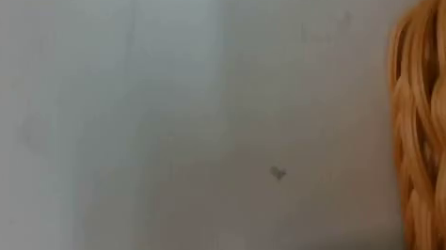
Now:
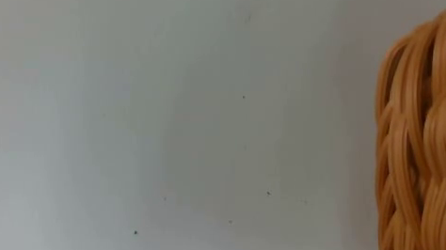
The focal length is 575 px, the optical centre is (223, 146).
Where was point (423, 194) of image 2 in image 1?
moved
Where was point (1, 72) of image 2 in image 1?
out of view
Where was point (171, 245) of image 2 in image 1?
out of view
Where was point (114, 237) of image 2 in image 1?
out of view
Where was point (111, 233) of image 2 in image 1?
out of view
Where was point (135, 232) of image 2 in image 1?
out of view
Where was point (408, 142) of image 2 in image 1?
moved
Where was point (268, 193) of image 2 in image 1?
out of view
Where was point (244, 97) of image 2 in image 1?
out of view
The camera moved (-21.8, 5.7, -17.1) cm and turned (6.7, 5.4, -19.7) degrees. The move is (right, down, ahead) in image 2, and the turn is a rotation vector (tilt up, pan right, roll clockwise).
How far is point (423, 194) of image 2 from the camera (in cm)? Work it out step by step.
In image 1: it moved, so can't triangulate
Estimated depth ≈ 13.4 cm
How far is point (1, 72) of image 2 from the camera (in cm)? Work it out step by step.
In image 1: out of view, so can't triangulate
Estimated depth ≈ 20.2 cm
